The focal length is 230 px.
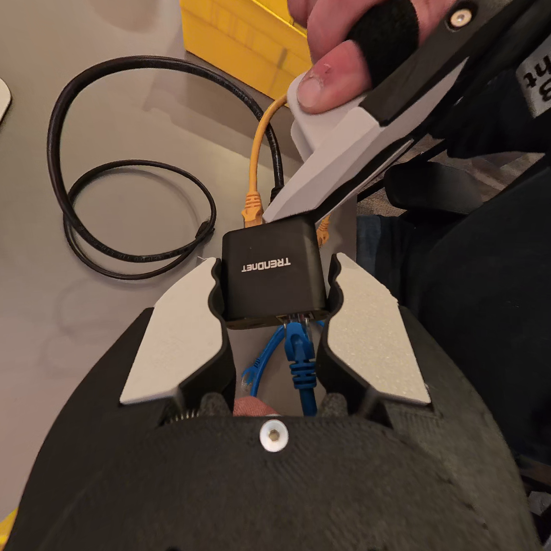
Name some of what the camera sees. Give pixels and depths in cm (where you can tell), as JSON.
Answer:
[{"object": "orange ethernet cord", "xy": [253, 205]}, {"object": "blue ethernet cord", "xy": [299, 349]}, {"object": "yellow box", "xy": [238, 41], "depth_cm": 30.7}, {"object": "small black plastic box-shaped switch", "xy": [273, 269], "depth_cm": 11.2}, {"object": "grey table", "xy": [119, 149], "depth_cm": 27.6}]

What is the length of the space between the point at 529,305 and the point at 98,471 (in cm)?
35.6

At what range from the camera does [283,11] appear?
16.03 inches

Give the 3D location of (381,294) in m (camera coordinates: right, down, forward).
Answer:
(0.044, 0.008, 0.095)

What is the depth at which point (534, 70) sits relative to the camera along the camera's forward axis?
0.121m

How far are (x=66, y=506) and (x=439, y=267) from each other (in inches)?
15.70

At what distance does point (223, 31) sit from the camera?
29.9 centimetres

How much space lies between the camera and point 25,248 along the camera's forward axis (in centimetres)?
22.5

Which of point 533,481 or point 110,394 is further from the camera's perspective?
point 533,481

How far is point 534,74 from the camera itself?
0.400ft

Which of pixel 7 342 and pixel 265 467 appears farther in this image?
pixel 7 342

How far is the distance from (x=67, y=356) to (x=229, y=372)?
0.238m

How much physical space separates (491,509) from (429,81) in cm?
12.4

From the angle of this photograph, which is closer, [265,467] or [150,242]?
[265,467]

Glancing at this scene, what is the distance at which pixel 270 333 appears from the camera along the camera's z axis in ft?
0.975

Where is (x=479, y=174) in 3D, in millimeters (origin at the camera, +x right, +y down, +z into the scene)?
(1706, -845, 1937)

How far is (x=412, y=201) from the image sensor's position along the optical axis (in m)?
0.351

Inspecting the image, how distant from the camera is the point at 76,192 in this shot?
0.250 metres
